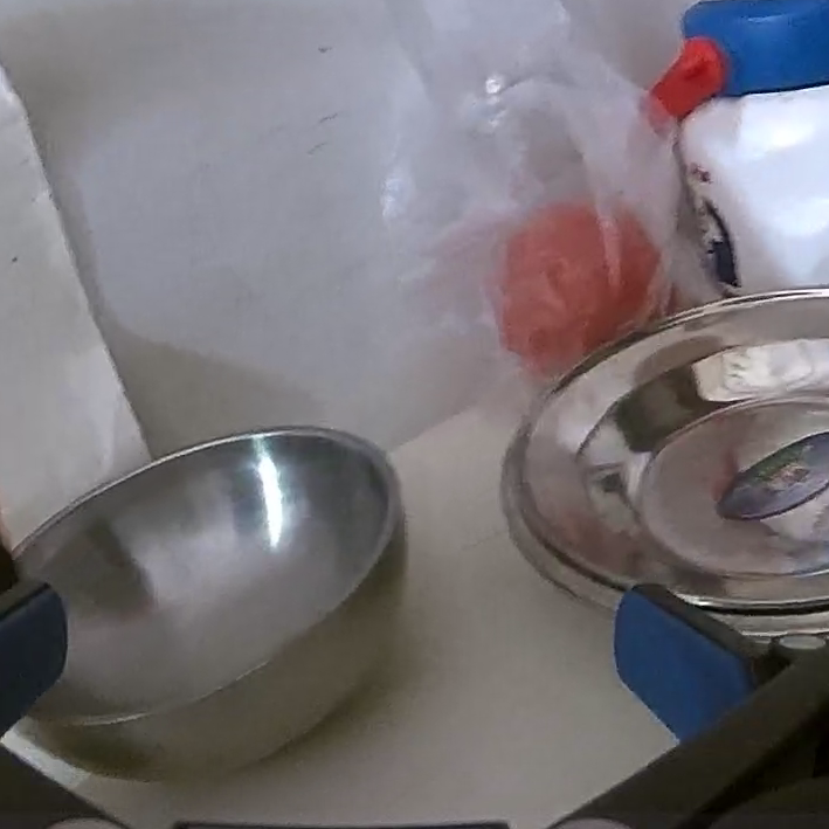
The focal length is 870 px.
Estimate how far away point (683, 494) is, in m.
0.236
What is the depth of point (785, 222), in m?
0.276
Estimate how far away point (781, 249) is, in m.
0.282
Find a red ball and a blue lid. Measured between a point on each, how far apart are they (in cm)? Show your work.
Red ball: pixel (577, 271), depth ≈ 30.3 cm
Blue lid: pixel (774, 42), depth ≈ 25.7 cm
Offset across the image ≈ 10.1 cm
Depth offset = 30.3 - 25.7 = 4.6 cm
Distance = √(offset across the image² + depth offset²) = √(10.1² + 4.6²) = 11.1 cm
